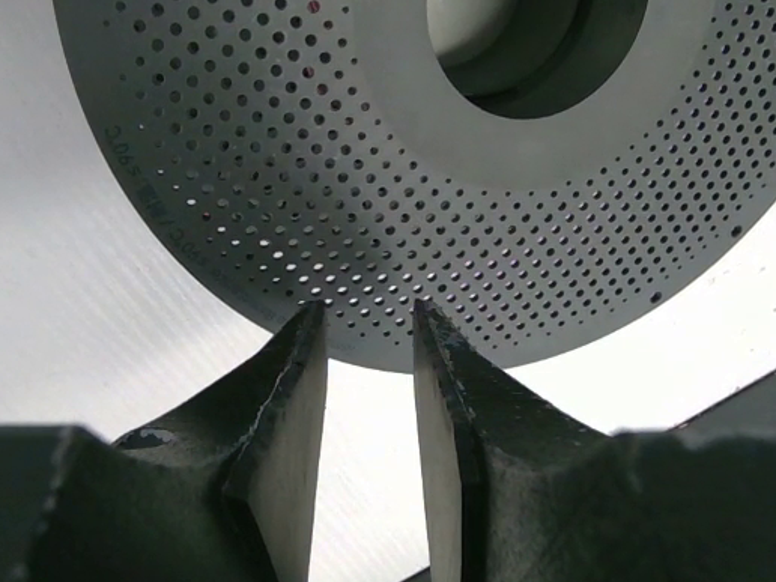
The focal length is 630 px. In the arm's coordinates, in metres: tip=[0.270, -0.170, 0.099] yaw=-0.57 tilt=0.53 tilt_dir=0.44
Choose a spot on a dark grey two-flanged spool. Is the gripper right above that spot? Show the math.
Dark grey two-flanged spool: at (327, 184)
Spot straight below the gripper: (356, 289)
Error right in the picture ≈ -0.006 m
Error up in the picture ≈ 0.030 m
Picture right, in the arm's axes = (cos(yaw), sin(yaw)) = (cos(-0.57), sin(-0.57)) = (0.842, -0.540)
Picture up, in the arm's axes = (-sin(yaw), cos(yaw)) = (0.540, 0.842)
Move = error right × picture right + error up × picture up = -0.006 × (0.842, -0.540) + 0.030 × (0.540, 0.842) = (0.011, 0.028) m
Goal = tip + move = (0.270, -0.170) + (0.011, 0.028) = (0.281, -0.142) m
Length of the move = √(0.011² + 0.028²) = 0.030 m
Lined up (within 0.02 m)? 0.030 ≥ 0.02, so no
